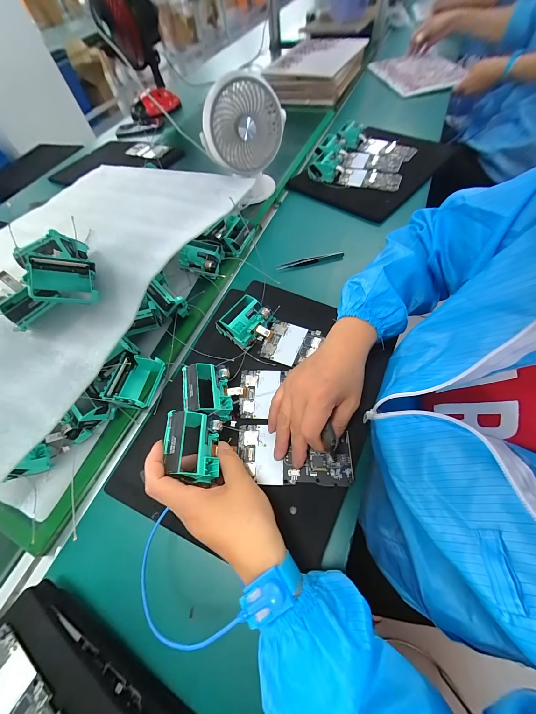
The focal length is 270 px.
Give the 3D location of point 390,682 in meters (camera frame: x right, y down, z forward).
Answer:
(0.086, 0.229, 0.188)

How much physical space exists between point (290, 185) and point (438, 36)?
3.710 ft

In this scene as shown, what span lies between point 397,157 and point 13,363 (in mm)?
870

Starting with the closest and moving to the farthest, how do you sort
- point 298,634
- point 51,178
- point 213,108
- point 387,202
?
point 298,634 < point 213,108 < point 387,202 < point 51,178

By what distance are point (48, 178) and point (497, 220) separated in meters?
1.130

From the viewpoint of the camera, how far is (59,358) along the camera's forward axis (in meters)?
0.340

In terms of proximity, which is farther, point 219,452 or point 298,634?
point 219,452

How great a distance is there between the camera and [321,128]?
79.5 centimetres

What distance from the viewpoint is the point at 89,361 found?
32.8 cm

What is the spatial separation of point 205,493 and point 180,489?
0.022 meters

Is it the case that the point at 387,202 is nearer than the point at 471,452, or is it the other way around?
the point at 471,452

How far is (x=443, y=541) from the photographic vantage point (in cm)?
19.0

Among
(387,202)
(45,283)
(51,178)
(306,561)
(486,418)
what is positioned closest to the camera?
(486,418)

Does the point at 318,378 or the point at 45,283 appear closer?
the point at 318,378

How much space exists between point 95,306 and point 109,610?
13.71 inches

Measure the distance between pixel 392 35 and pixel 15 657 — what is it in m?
2.557

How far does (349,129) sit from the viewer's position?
685 millimetres

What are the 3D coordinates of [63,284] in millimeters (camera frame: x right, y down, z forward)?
(-275, -97, 359)

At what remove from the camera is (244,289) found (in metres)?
0.473

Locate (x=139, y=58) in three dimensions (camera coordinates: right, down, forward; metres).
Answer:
(-0.457, -1.062, 0.949)

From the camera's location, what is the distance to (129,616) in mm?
272

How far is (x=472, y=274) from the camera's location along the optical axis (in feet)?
0.910

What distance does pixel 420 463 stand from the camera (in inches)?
8.85
